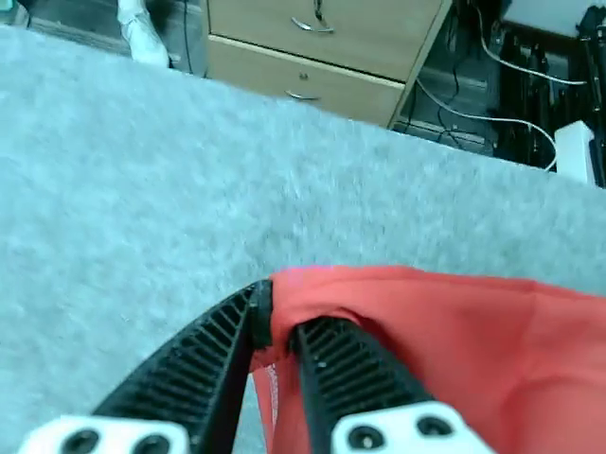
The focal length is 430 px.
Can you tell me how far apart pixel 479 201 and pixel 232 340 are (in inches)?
8.16

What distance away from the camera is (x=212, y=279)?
23.0 cm

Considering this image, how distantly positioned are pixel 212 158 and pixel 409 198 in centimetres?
12.2

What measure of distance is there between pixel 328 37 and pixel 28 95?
632mm

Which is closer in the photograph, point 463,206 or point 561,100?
point 463,206

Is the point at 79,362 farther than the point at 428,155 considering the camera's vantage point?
No

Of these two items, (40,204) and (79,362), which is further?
(40,204)

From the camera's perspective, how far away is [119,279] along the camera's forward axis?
22.9cm

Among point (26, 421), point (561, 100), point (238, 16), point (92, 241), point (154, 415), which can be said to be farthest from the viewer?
point (561, 100)

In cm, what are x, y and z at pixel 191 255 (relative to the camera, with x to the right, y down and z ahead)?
(-5.5, 1.8, 23.5)

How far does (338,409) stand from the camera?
0.08 metres

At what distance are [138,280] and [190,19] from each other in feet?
3.74

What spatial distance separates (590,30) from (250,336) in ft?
3.99

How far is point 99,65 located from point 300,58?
62.3cm

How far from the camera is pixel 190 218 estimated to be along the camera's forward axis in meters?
0.24

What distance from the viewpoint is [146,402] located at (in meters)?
0.08

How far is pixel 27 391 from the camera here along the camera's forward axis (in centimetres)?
20.0

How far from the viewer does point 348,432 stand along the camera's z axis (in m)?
0.07

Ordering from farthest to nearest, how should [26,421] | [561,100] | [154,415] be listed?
[561,100] > [26,421] > [154,415]

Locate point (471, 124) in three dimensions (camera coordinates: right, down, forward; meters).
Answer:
(0.478, -0.265, 1.157)

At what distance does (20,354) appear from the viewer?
0.677 ft

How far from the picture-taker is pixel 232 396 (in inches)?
3.93

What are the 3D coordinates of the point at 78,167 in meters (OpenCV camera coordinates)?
(-0.127, -0.033, 0.256)
